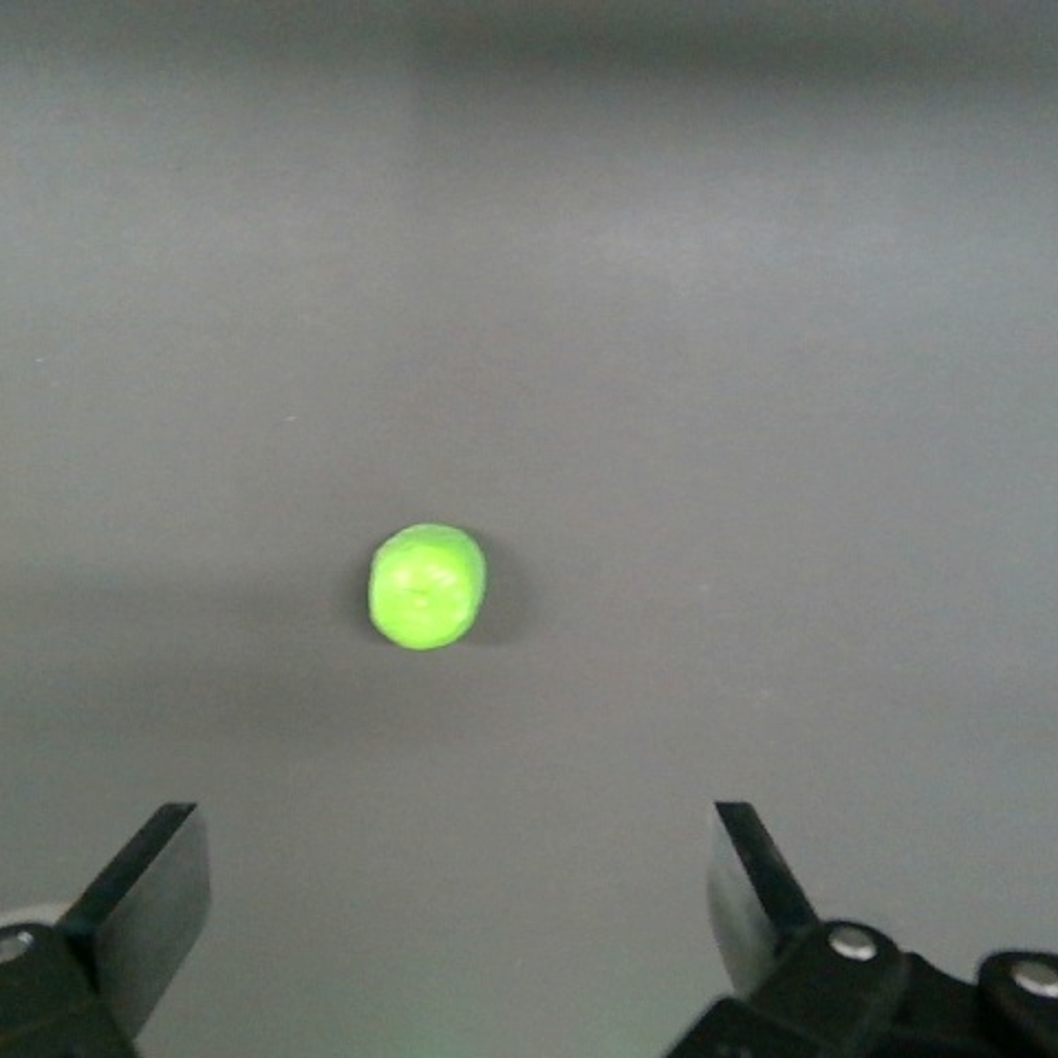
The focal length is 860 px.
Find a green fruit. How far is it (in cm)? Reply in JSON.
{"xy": [430, 567], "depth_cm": 51.2}
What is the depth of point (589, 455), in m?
0.553
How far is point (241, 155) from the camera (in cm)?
51.6
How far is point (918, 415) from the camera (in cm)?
54.7
